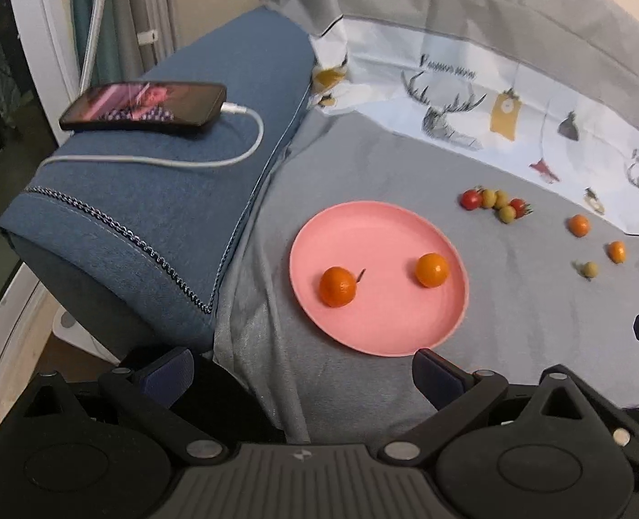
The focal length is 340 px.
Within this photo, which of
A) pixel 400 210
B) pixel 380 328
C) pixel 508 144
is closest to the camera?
pixel 380 328

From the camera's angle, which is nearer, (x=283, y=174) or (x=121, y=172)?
(x=121, y=172)

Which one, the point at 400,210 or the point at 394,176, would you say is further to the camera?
the point at 394,176

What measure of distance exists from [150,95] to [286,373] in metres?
0.289

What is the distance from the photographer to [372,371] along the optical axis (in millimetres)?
309

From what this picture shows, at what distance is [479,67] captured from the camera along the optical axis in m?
0.556

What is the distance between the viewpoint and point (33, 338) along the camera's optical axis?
2.240ft

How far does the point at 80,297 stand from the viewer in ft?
0.712

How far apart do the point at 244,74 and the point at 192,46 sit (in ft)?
0.380

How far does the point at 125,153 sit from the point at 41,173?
0.277 ft

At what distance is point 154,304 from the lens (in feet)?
0.697

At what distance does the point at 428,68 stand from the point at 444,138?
172 mm

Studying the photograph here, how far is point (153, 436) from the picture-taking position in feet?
0.199

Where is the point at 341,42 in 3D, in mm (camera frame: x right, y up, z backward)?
(46, 407, -538)

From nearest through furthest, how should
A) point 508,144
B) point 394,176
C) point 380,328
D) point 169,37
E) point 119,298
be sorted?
point 119,298 → point 380,328 → point 394,176 → point 508,144 → point 169,37

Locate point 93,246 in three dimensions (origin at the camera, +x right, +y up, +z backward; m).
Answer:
(-0.148, 0.009, -0.186)

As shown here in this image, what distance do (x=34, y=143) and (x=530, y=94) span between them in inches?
52.21

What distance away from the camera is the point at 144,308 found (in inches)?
8.14

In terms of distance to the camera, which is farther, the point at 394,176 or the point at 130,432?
the point at 394,176

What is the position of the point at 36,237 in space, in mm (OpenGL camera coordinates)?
(-197, 17, -174)

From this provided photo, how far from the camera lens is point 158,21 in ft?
2.227

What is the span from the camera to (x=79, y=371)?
64.7 cm

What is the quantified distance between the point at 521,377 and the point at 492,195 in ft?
0.910
